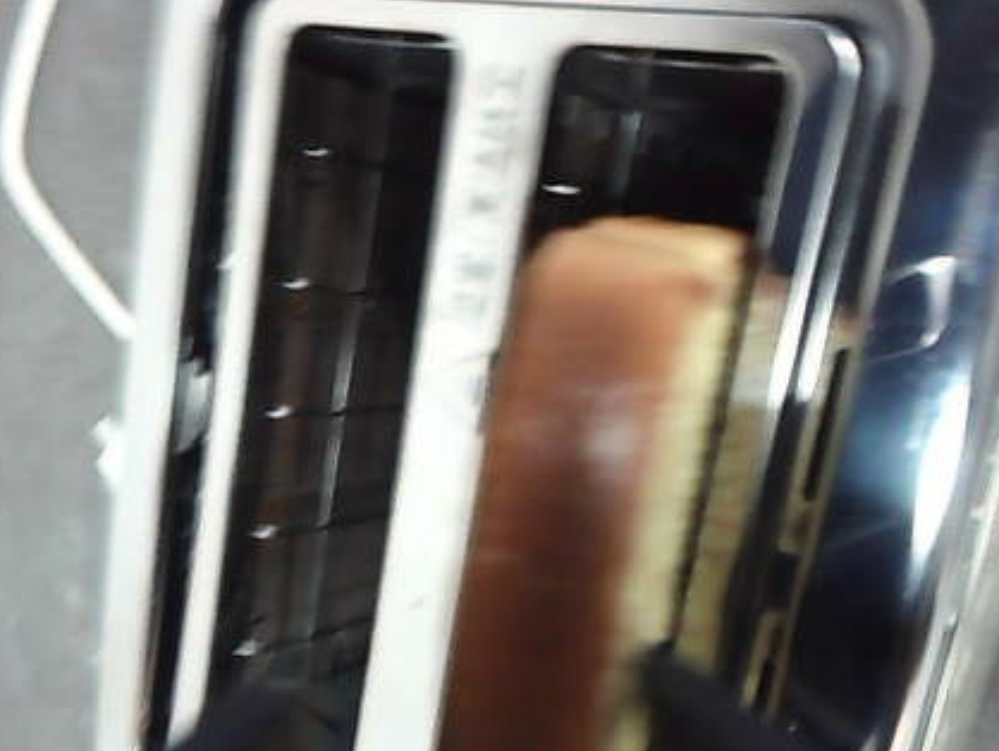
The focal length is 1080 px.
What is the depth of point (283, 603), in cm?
22.7
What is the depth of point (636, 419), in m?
0.128
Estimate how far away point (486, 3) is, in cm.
16.8
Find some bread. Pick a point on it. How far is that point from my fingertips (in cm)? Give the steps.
Where the fingertips would meet: pixel (488, 721), depth ≈ 12.3 cm
Bread: pixel (613, 388), depth ≈ 12.8 cm
Forward = object depth - fingertip depth = 12.8 - 12.3 = 0.5 cm
Right of the fingertips ≈ 1.5 cm
Down from the fingertips ≈ -3.8 cm
Straight-line distance = sqrt(forward^2 + right^2 + down^2) = sqrt(0.5^2 + 1.5^2 + (-3.8)^2) = 4.1 cm
